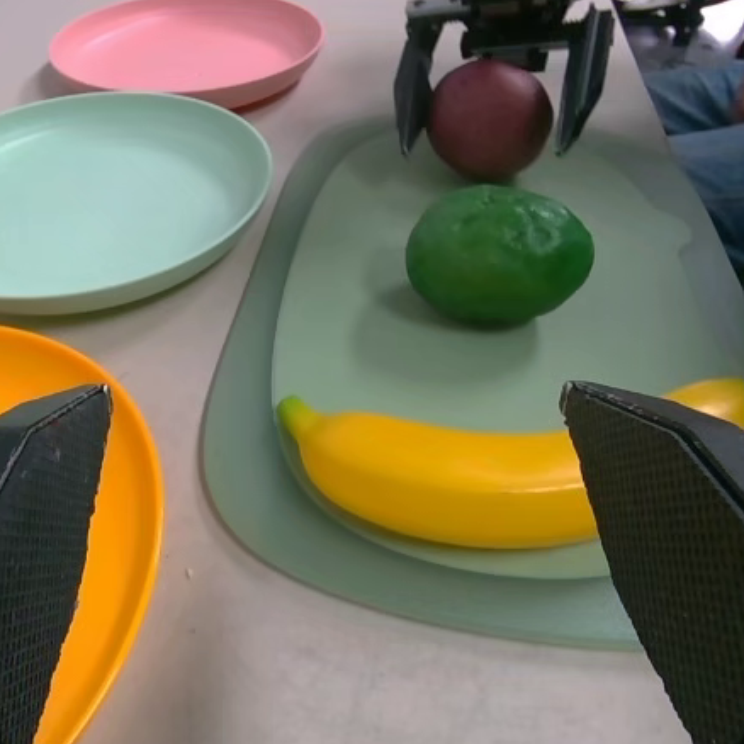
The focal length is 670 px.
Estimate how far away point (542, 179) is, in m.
0.348
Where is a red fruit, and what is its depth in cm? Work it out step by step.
Location: (490, 123)
Edge pixels: (432, 102), (545, 140)
Apparent size = sqrt((545 - 432)^2 + (140 - 102)^2) = 119 px
Actual size ≈ 5.7 cm
Distance = focal length * actual size / apparent size = 670 * 5.7 / 119 = 32.1 cm
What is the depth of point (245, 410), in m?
0.243
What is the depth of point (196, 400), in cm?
24.9
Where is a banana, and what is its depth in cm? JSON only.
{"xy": [459, 488], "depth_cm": 18.6}
